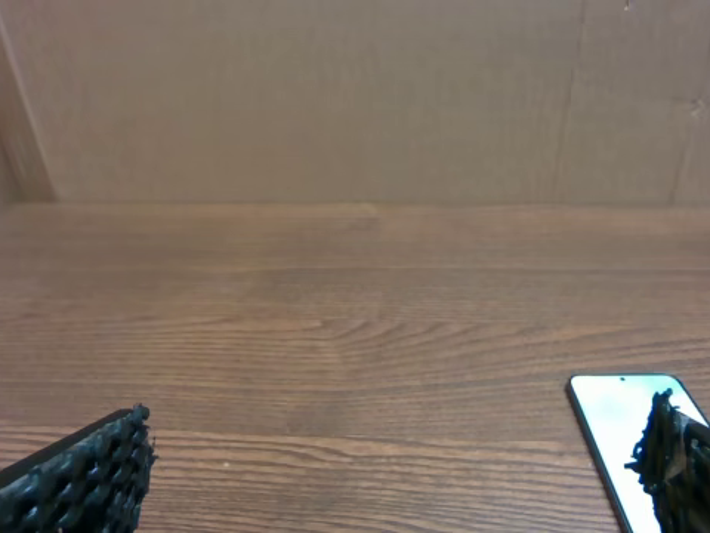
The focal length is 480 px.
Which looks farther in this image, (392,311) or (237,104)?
(237,104)

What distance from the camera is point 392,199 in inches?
24.59

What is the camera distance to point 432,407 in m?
0.320

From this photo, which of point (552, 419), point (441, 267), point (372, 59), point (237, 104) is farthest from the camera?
point (237, 104)

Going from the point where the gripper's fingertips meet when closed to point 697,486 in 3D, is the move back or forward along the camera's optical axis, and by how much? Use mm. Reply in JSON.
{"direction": "back", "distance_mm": 19}

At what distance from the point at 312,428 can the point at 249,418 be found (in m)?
0.045

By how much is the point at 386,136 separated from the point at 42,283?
40.3 centimetres

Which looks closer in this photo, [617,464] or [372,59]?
[617,464]

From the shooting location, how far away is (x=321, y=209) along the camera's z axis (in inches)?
24.31

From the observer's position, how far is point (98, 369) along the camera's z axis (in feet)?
1.234

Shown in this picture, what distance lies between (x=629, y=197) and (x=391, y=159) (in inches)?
11.92

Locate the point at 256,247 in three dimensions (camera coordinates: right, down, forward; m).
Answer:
(-0.108, -0.020, 0.538)

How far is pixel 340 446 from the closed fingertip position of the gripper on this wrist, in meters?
0.218

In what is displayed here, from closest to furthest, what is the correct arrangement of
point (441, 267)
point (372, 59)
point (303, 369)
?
point (303, 369) → point (441, 267) → point (372, 59)

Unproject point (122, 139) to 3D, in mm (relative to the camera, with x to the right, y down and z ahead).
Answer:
(-299, -163, 635)

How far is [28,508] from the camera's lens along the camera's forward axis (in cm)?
6.4

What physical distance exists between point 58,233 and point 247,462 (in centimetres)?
45.4

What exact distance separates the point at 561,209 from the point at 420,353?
1.056 feet

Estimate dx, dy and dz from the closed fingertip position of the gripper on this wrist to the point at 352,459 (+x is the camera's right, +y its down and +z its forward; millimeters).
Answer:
(-6, 82, 194)

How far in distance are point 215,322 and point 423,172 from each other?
1.051 feet

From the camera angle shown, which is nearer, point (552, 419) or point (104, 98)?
point (552, 419)

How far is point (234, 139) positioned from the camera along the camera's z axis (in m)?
0.614

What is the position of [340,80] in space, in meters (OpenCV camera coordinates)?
(-0.016, -0.217, 0.563)

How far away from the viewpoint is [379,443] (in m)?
0.298

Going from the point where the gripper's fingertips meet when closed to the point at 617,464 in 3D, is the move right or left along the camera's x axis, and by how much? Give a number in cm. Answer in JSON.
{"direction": "right", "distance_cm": 14.8}

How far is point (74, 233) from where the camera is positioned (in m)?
0.597

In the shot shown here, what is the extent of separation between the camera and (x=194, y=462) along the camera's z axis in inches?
11.63
